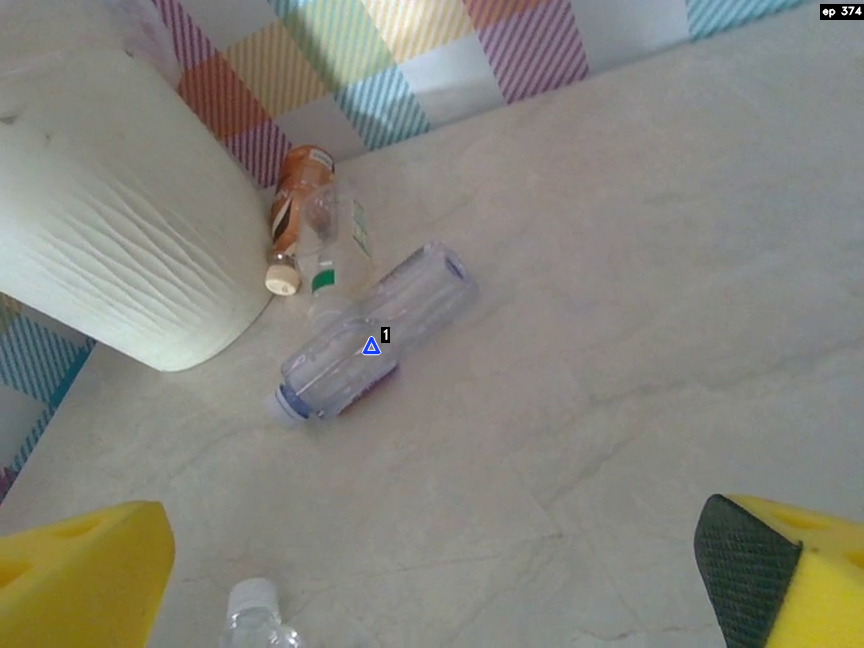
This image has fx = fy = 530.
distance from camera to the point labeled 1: 38.2 centimeters
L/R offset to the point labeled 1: left: 4.1 centimeters
